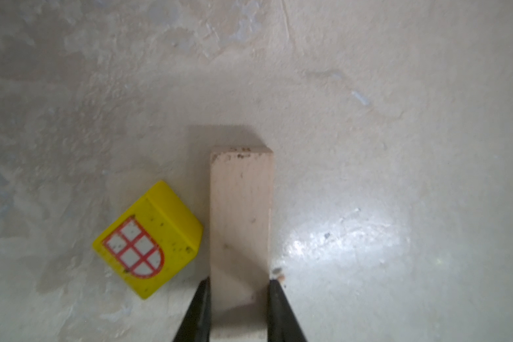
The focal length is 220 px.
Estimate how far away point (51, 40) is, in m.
0.090
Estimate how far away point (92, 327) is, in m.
0.106
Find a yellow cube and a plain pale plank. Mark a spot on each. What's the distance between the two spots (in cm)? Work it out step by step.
Yellow cube: pixel (148, 245), depth ≈ 8.1 cm
Plain pale plank: pixel (242, 167), depth ≈ 8.3 cm
Offset across the image ≈ 4.3 cm
Depth offset = 8.3 - 8.1 = 0.2 cm
Distance = √(offset across the image² + depth offset²) = √(4.3² + 0.2²) = 4.3 cm
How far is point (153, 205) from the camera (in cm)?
8.0
